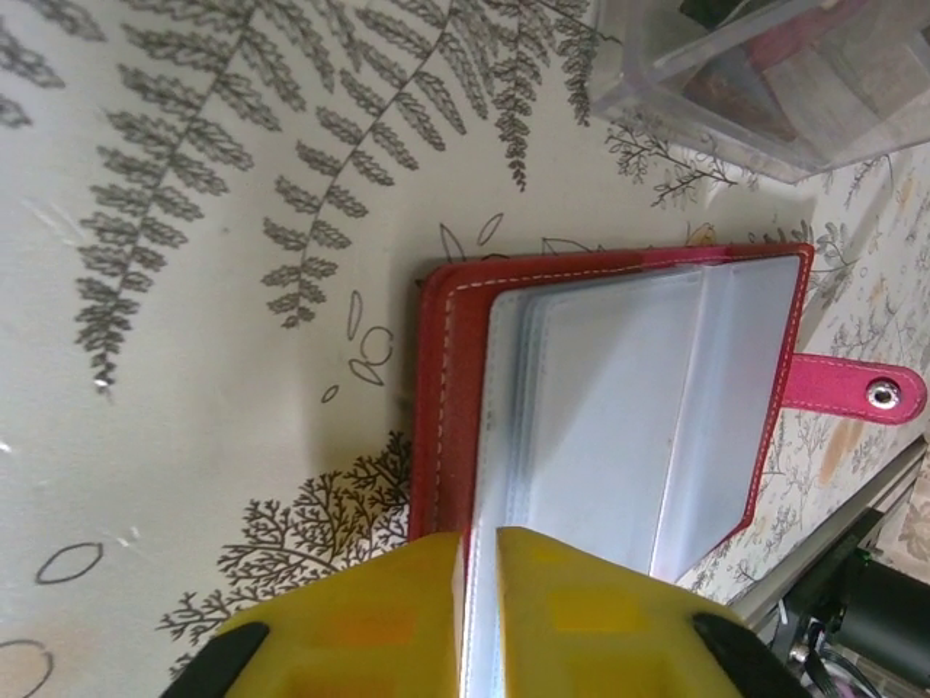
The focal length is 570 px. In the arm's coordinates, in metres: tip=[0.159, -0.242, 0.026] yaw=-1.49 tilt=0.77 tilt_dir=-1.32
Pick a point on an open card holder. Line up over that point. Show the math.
Open card holder: pixel (439, 394)
Spot straight below the gripper: (465, 546)
Error right in the image: about -0.002 m
Error up in the image: about 0.028 m
Image right, in the arm's axes = (cos(yaw), sin(yaw)) = (cos(-1.49), sin(-1.49)) = (0.081, -0.997)
Image up, in the arm's axes = (-sin(yaw), cos(yaw)) = (0.997, 0.081)
Move = error right * image right + error up * image up = -0.002 * (0.081, -0.997) + 0.028 * (0.997, 0.081) = (0.028, 0.004) m
Goal = tip + move = (0.159, -0.242) + (0.028, 0.004) = (0.187, -0.238) m
Length of the move = sqrt(0.028^2 + 0.004^2) = 0.028 m
Lined up before moving (within 0.02 m)? 0.028 >= 0.02, so no
